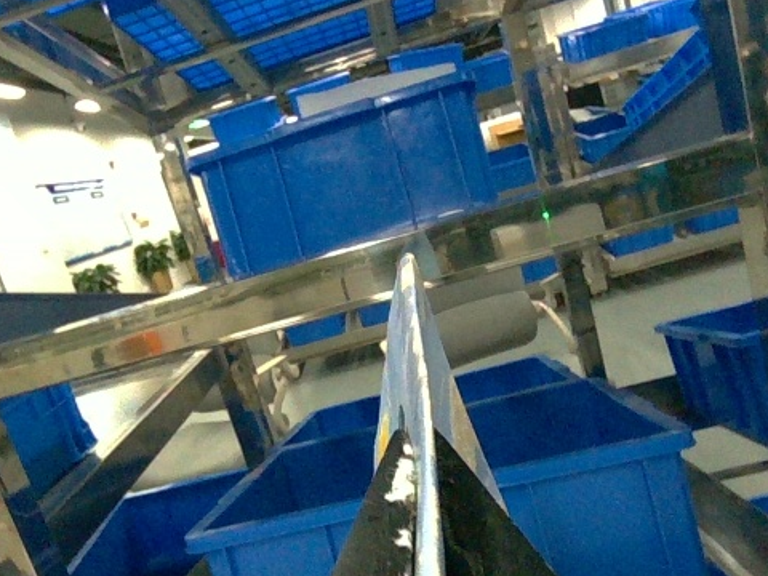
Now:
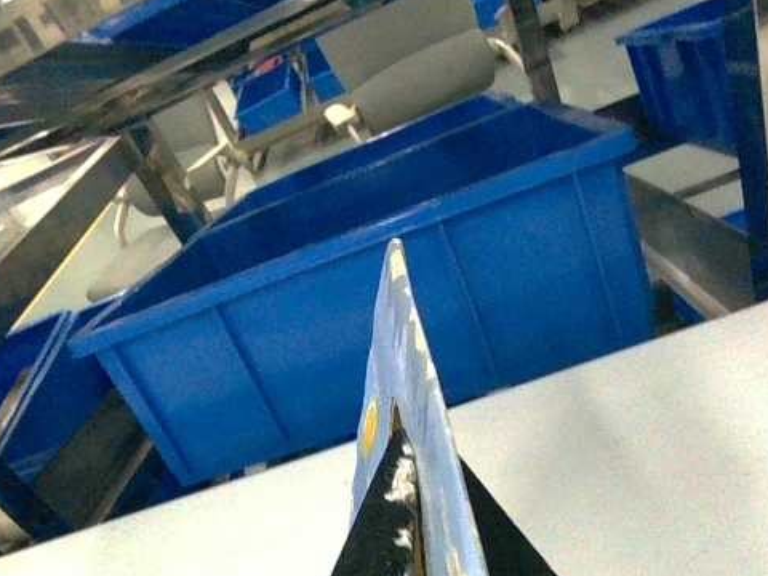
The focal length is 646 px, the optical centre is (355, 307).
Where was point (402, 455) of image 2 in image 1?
on the gripper
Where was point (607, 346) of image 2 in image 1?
out of view
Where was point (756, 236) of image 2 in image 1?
out of view
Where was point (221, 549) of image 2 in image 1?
out of view
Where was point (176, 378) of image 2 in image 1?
out of view
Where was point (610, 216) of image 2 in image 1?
[673, 499]
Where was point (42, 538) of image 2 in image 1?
out of view
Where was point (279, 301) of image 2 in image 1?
hidden
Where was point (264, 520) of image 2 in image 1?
out of view
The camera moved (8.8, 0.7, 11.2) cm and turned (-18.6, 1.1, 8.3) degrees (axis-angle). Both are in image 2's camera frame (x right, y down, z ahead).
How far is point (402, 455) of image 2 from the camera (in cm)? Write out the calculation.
Same point in image 1: it moves with the camera, so can't triangulate
Depth by eye ≈ 8.7 cm
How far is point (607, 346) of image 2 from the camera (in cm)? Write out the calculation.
Same point in image 1: out of view, so can't triangulate
Depth by eye ≈ 51.2 cm
